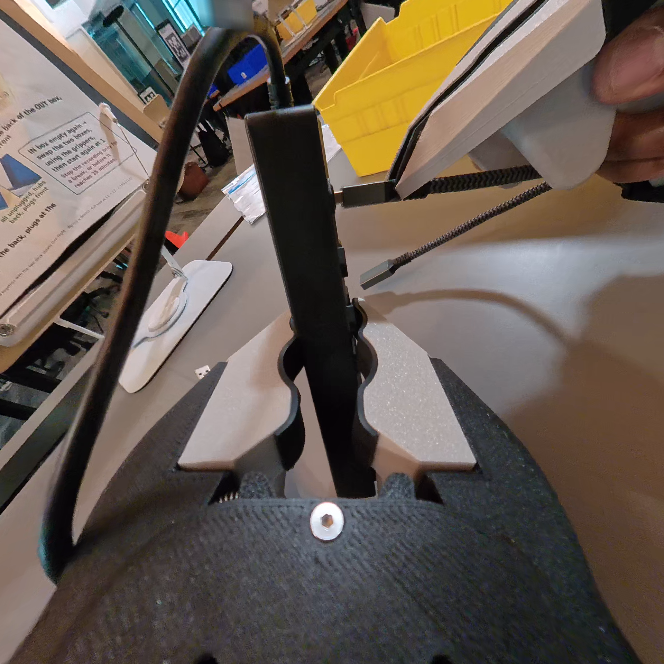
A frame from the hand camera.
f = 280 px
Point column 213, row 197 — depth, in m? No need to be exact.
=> Somewhere near 3.46 m.
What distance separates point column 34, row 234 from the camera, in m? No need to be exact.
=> Point column 34, row 234 sits about 0.26 m away.
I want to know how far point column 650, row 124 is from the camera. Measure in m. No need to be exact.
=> Its depth is about 0.11 m.
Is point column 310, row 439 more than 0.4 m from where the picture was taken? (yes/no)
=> no
